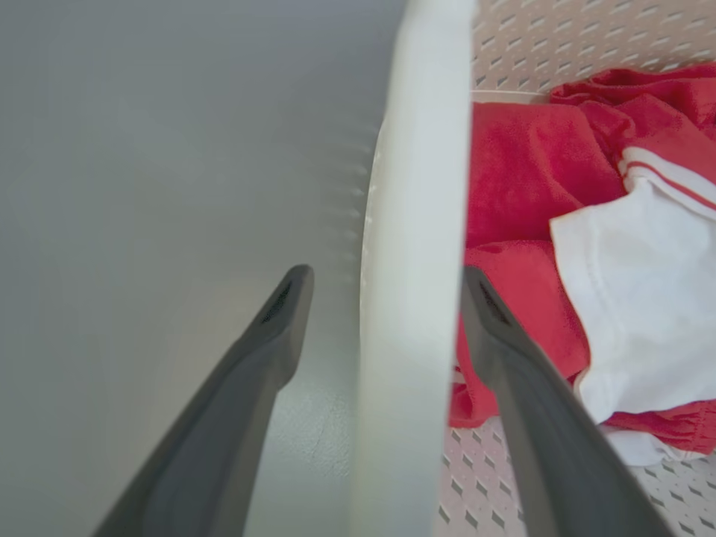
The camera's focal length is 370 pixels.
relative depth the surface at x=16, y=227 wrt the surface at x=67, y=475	-2.6 cm
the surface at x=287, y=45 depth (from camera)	16.6 cm
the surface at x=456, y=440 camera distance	17.7 cm
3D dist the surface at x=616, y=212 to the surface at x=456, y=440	12.5 cm
